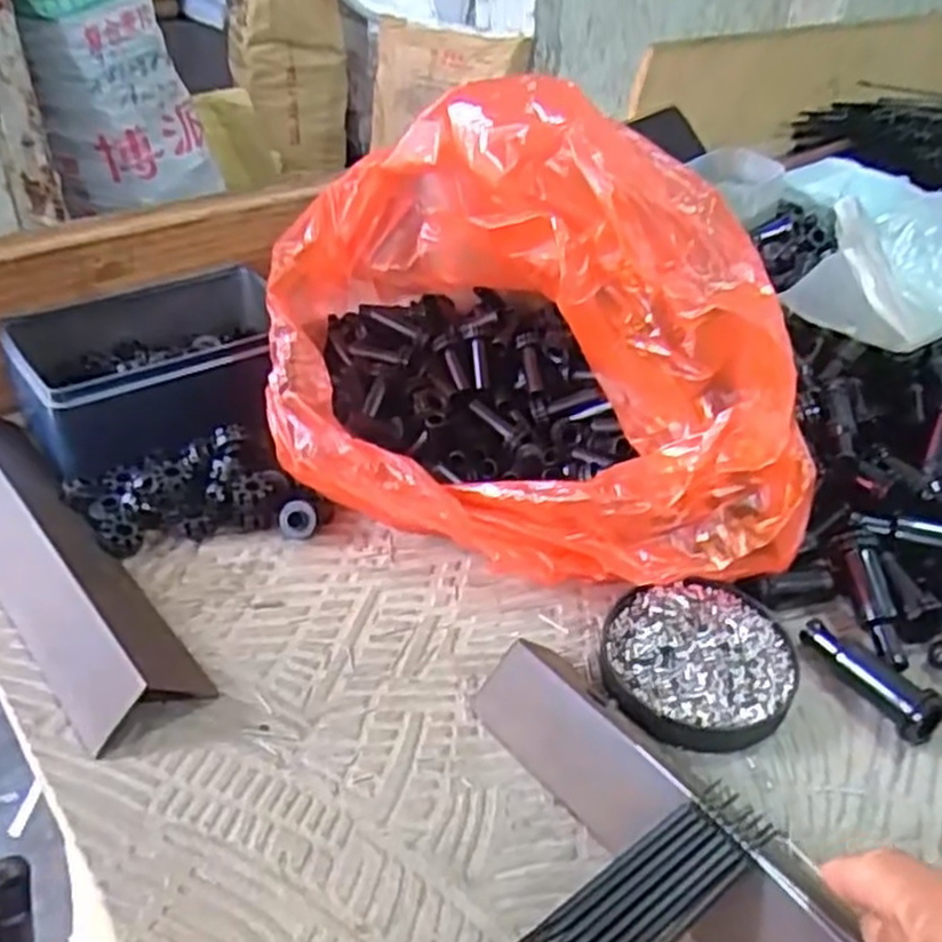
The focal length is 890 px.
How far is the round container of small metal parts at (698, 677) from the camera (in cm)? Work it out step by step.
Opposite edges: (599, 666), (799, 667)
Actual span ~ 8.7 cm
Span in the image = sqrt((799 - 599)**2 + (667 - 666)**2) = 200 px
Distance = focal length * actual span / span in the image = 890 * 8.7 / 200 = 38.7 cm
